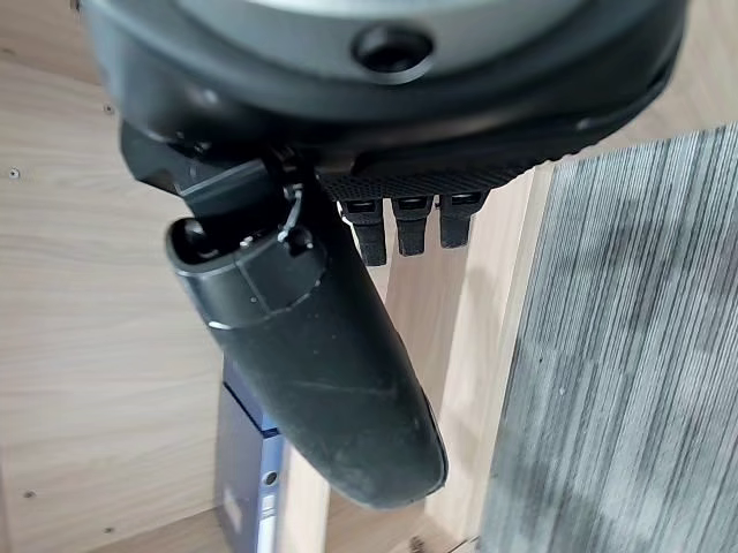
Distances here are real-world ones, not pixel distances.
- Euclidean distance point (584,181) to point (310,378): 64.1cm
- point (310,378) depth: 6.8cm
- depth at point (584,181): 56.3cm
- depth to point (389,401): 7.6cm
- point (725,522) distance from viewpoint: 43.0cm
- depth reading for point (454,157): 6.2cm
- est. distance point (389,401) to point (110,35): 7.4cm
